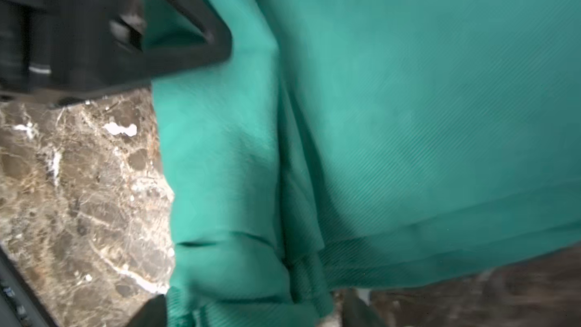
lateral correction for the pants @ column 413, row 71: right
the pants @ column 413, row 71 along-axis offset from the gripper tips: 64 millimeters
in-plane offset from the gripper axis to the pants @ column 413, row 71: right by 73 millimeters / up by 62 millimeters
